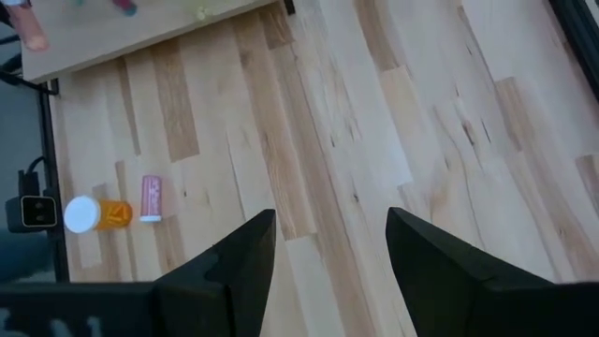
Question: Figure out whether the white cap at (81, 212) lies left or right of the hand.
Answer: left

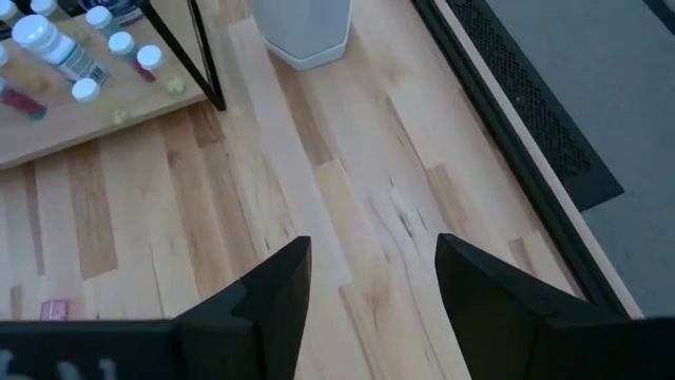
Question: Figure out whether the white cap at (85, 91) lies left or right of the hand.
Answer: left

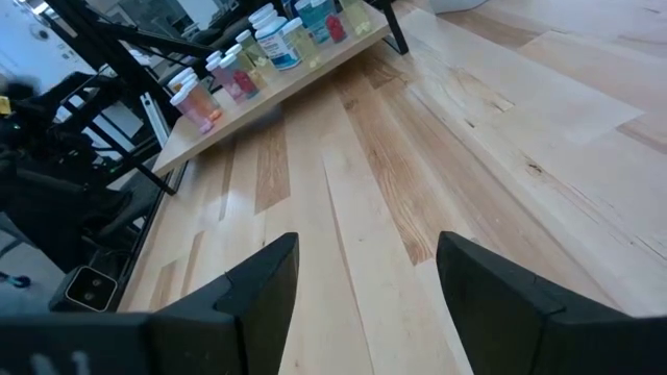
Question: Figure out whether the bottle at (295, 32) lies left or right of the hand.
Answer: left

